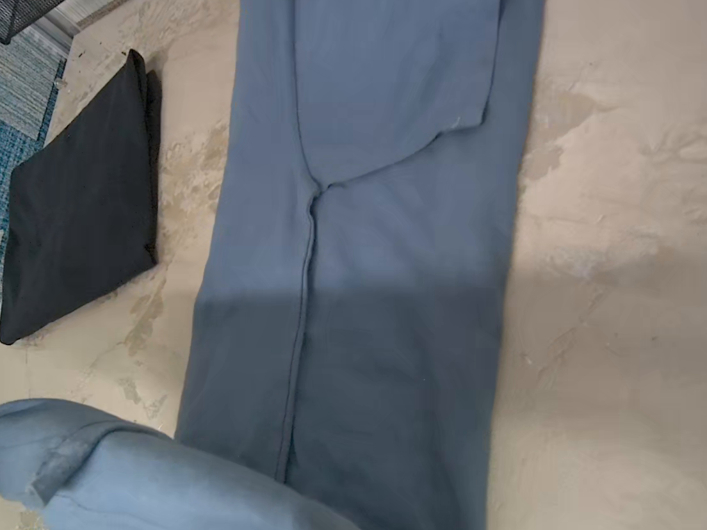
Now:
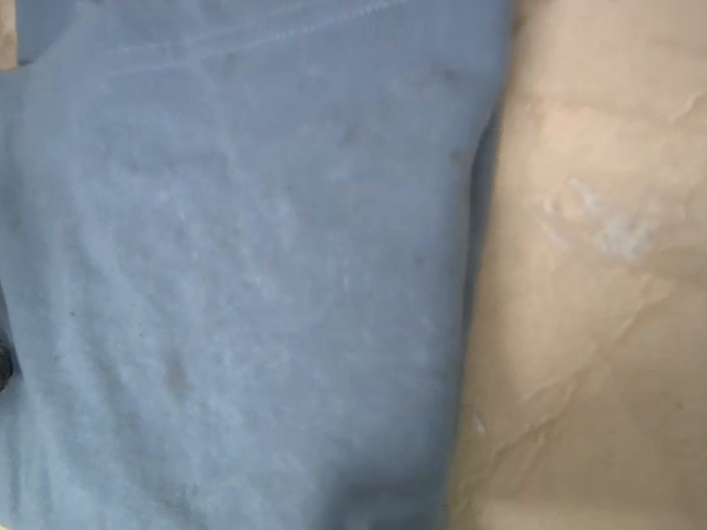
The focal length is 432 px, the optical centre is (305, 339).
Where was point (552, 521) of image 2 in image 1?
[570, 397]
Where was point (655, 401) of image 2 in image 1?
[606, 334]
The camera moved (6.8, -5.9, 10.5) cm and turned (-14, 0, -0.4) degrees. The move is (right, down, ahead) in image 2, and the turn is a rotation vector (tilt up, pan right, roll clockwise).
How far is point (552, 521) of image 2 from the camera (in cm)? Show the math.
Match in image 1: (570, 397)
Lens distortion: small, but non-square pixels can throw off triangulation
Depth by eye ≈ 9.3 cm
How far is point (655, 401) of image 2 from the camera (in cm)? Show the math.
Match in image 1: (606, 334)
Lens distortion: small
Without the rotation = (606, 334) rotated by (14, 0, 0.4) degrees = (616, 228)
Shift in y = 228 - 401 = -173 px
Pixels from centre = 228 - 339 = -111 px
Depth = (focal length · move down - pixels from centre · move ahead) / shift = (432 · (-5.9) - (-111) · 10.5) / (-173) = (-2548.8 - (-1165.5)) / (-173) = -1383.3 / (-173) = 8.0 cm
